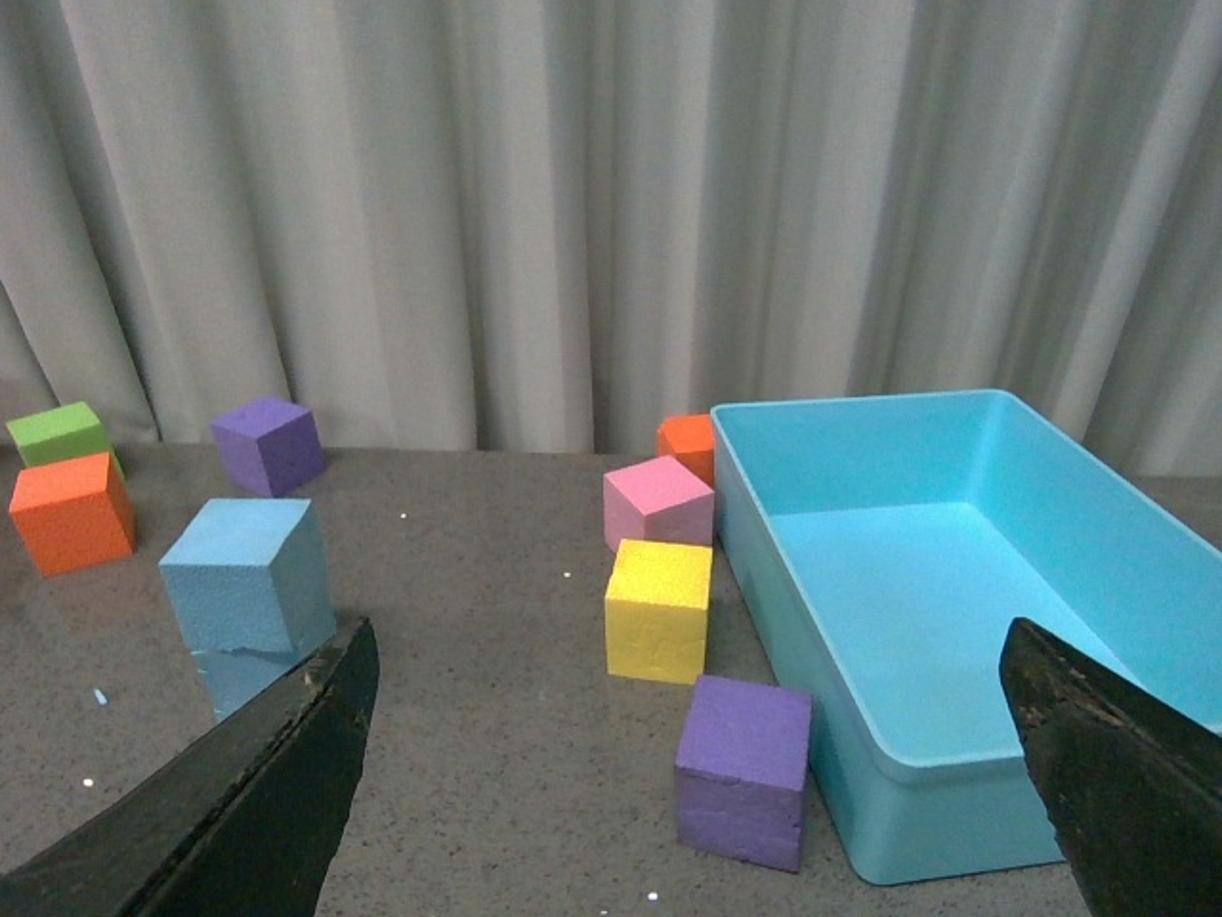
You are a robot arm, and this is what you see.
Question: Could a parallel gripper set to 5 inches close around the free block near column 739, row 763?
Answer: Yes

